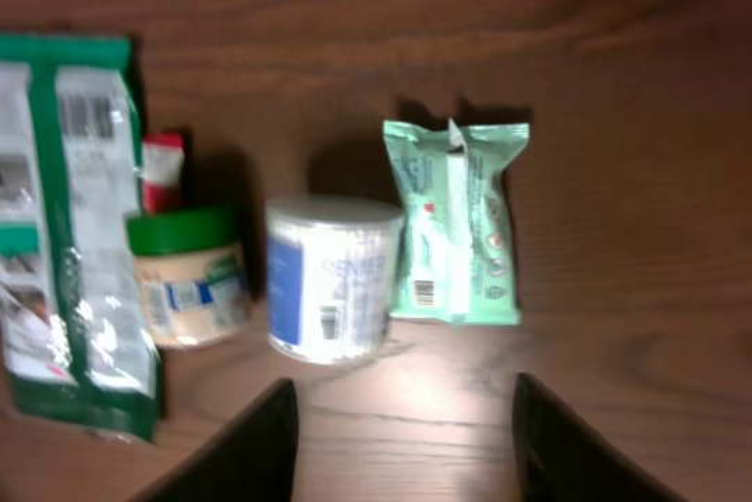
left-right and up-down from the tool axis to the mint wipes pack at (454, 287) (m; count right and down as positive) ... +0.035, +0.067
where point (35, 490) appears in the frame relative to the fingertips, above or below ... below
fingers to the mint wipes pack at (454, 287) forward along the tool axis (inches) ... 6.9
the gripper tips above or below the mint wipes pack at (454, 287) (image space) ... below
